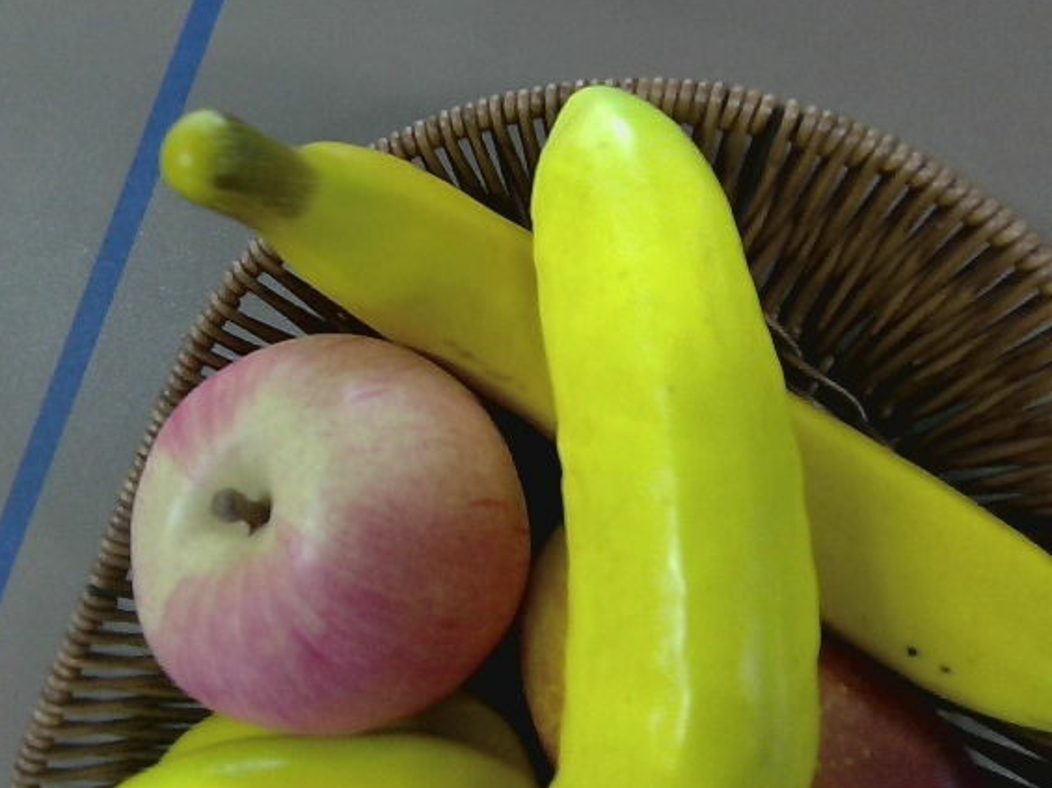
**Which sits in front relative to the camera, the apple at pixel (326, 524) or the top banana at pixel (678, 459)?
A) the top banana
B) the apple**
A

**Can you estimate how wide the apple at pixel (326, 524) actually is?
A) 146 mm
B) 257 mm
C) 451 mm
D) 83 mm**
D

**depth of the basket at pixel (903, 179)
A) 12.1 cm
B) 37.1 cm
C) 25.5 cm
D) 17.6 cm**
D

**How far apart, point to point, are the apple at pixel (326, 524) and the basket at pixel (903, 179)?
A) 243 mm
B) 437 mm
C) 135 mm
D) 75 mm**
C

